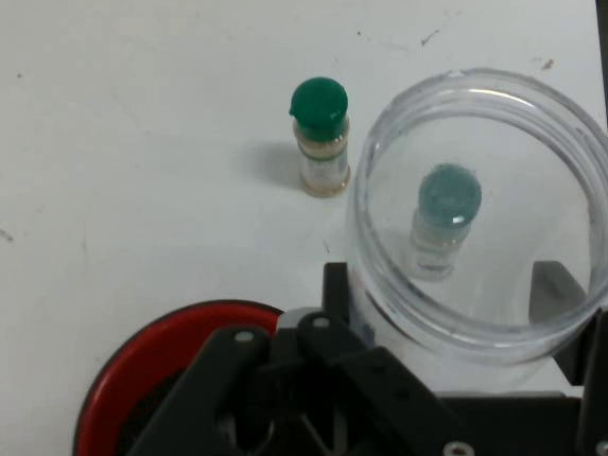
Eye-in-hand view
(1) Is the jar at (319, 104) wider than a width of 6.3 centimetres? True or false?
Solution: False
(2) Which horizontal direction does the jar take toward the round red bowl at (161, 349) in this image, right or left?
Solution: Left
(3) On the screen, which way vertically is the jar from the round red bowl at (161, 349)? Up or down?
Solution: Up
